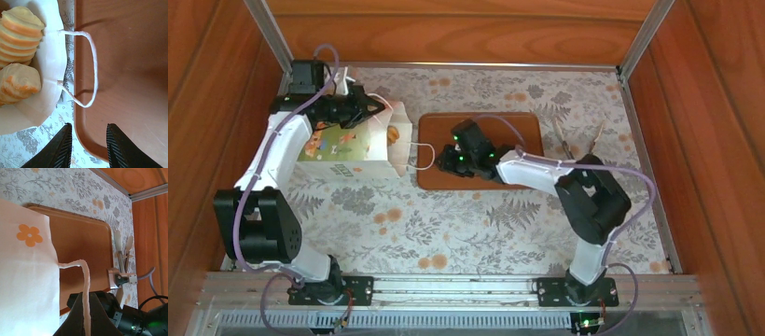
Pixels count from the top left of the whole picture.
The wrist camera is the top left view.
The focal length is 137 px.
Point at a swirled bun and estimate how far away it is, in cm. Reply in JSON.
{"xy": [10, 84], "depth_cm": 19.5}
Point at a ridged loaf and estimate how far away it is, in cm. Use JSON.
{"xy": [18, 35], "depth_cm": 18.1}
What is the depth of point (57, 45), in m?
0.21
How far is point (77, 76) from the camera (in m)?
0.18
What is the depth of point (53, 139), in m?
0.07
